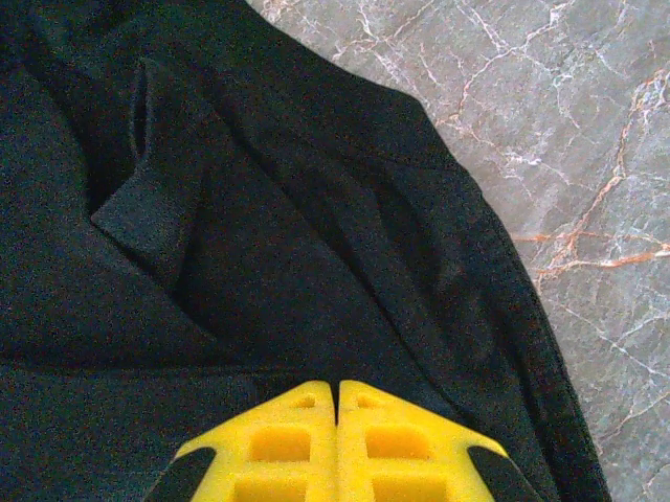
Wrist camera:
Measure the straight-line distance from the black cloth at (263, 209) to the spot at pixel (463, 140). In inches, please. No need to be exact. 3 inches.
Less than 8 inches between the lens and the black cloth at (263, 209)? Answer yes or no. Yes.
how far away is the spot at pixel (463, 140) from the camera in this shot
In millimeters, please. 138 millimeters.
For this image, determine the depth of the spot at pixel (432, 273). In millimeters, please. 129 millimeters.
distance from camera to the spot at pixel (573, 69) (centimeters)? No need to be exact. 14 centimeters.
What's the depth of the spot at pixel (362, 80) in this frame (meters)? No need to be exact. 0.14 meters.
